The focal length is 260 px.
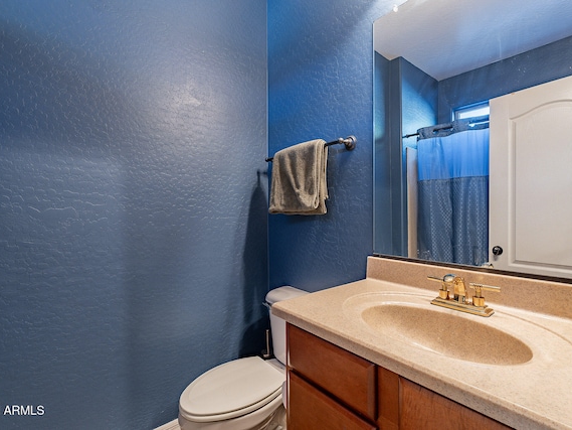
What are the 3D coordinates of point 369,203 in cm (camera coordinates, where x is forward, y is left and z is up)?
(119, -38, 5)

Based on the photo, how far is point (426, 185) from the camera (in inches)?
40.7

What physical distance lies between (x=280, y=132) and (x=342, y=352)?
1343 mm

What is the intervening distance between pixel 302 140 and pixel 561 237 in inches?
45.3

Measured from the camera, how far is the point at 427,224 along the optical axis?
101 cm

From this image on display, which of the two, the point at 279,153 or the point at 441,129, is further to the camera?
the point at 279,153

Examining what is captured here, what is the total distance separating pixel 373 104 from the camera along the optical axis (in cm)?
118

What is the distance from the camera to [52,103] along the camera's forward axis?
3.77 ft

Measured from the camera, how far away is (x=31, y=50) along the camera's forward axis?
3.64 feet

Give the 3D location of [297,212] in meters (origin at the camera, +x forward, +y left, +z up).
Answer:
(1.39, -0.06, 0.01)

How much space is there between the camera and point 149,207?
1.37m

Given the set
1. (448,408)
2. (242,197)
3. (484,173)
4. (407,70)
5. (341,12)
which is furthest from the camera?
(242,197)

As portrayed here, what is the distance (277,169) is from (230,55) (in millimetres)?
787

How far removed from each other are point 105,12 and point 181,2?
404 mm

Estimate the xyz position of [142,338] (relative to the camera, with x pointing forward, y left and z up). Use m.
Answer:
(1.34, 0.72, -0.62)

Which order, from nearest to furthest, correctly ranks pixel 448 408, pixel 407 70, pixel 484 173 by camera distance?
pixel 448 408 → pixel 484 173 → pixel 407 70

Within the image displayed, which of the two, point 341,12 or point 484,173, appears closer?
point 484,173

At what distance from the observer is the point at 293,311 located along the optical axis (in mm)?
776

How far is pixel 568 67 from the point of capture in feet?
2.32

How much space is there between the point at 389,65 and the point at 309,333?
1.12 metres

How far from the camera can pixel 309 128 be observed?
1.47m

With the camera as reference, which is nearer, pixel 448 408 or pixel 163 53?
pixel 448 408

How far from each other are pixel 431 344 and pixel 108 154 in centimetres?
152
